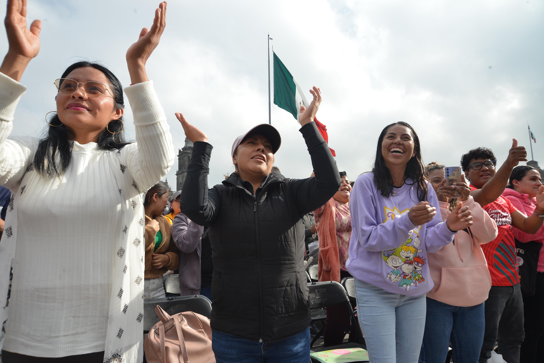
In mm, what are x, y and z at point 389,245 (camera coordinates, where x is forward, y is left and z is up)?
(1972, -723, -391)

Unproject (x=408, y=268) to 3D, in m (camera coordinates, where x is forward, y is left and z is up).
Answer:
(2.07, -0.88, -0.56)

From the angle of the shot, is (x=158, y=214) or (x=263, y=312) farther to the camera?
(x=158, y=214)

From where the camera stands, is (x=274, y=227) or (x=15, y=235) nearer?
(x=15, y=235)

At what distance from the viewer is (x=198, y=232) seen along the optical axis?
3414mm

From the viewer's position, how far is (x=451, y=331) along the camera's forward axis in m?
2.35

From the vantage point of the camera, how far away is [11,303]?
125 centimetres

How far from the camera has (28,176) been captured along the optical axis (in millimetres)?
1301

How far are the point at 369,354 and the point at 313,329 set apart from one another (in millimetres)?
3011

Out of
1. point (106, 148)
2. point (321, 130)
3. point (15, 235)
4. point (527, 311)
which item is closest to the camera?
point (15, 235)

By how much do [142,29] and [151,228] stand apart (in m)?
2.54

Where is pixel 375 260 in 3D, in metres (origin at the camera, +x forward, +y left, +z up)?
(2.10, -0.68, -0.52)

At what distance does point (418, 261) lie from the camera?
6.97ft

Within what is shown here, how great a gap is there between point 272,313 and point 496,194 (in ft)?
7.53

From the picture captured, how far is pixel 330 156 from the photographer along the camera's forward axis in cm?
175

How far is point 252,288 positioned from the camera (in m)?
1.68

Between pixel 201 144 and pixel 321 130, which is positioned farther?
pixel 321 130

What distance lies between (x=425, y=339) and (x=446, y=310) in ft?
0.85

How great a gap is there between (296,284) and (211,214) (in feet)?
1.97

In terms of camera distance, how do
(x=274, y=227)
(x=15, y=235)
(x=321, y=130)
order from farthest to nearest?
(x=321, y=130) → (x=274, y=227) → (x=15, y=235)

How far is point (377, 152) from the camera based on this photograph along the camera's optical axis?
8.16 feet

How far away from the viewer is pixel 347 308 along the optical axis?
3.09 meters

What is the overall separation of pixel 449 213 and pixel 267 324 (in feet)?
5.95
